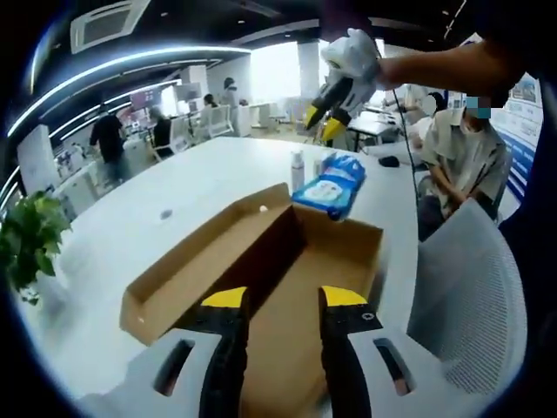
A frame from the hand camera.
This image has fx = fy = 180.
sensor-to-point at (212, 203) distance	0.48m
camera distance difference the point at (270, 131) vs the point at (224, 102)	1.30m
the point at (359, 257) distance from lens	0.29m
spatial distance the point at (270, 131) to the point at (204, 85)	2.89m
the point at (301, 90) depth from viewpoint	4.00m
